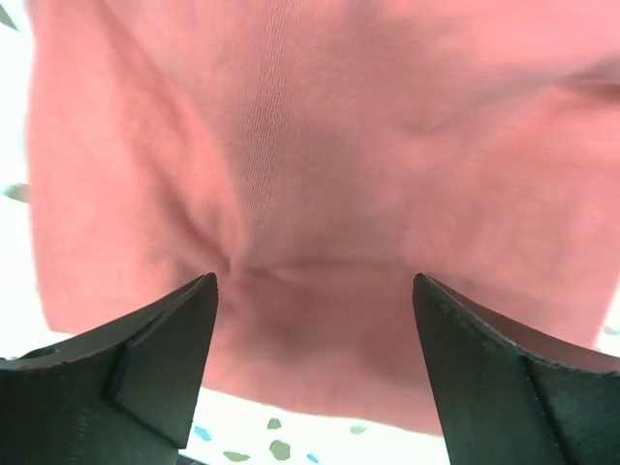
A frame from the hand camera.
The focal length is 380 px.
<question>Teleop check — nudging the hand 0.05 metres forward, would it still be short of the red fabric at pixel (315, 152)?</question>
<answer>No.</answer>
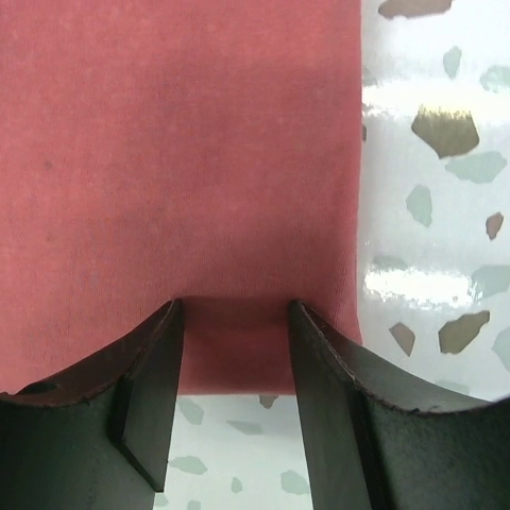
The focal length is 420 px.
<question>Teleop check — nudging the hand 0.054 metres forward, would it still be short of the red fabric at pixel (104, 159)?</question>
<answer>No.</answer>
